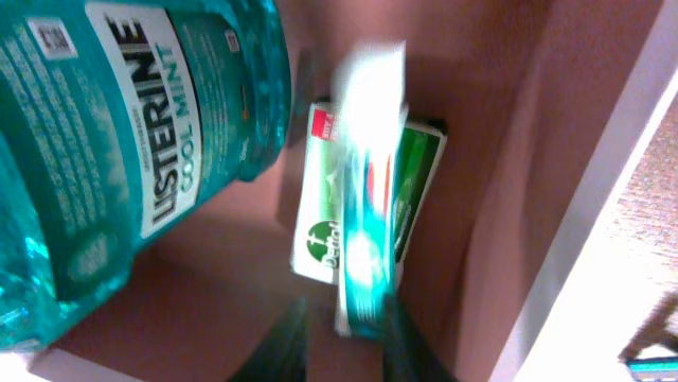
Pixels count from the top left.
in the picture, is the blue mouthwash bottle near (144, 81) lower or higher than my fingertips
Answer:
higher
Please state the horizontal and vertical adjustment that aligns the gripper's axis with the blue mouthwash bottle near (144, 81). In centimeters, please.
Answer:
left by 4.4cm / up by 6.1cm
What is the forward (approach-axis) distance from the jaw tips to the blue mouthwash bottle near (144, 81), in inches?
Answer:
roughly 0.4in
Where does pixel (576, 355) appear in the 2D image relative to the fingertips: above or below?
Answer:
below
